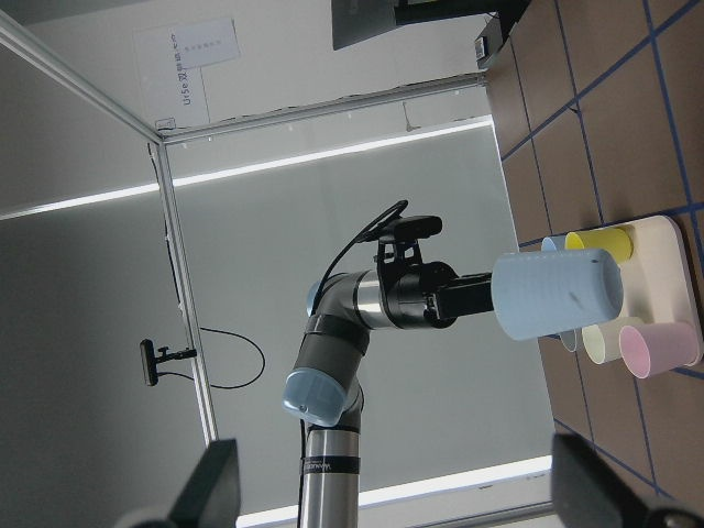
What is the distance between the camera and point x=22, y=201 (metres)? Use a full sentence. Along the camera's viewing axis, point x=22, y=201 is 2.498m out.
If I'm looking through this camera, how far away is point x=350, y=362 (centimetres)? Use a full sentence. Relative to the camera, point x=350, y=362 sits at a depth of 62.6cm.
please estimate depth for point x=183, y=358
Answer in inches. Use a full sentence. In this image, the depth of point x=183, y=358 is roughly 54.0in.
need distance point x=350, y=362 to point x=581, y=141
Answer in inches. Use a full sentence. The straight-line distance between point x=350, y=362 and point x=581, y=141 is 25.0in.
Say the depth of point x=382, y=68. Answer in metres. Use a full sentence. From the viewpoint of this photo, point x=382, y=68 is 2.590m away.
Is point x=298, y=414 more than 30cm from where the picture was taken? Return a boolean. true
